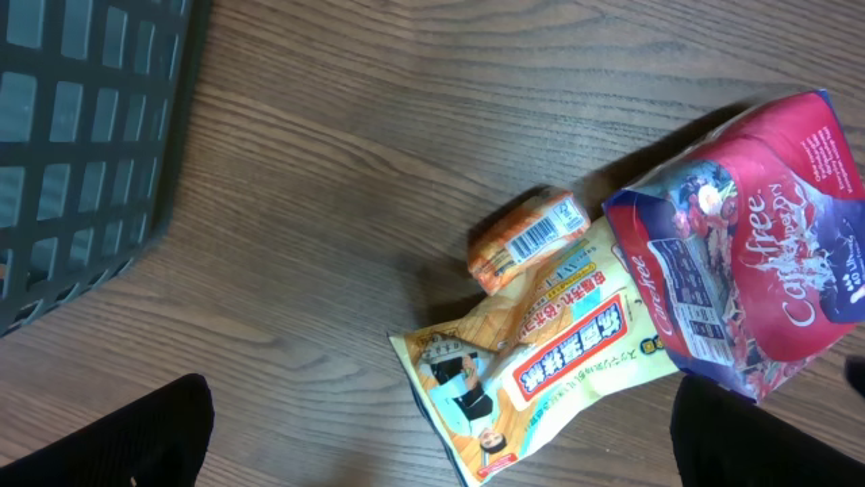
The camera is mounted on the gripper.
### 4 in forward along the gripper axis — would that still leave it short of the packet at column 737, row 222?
yes

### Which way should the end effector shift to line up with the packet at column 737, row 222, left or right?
right

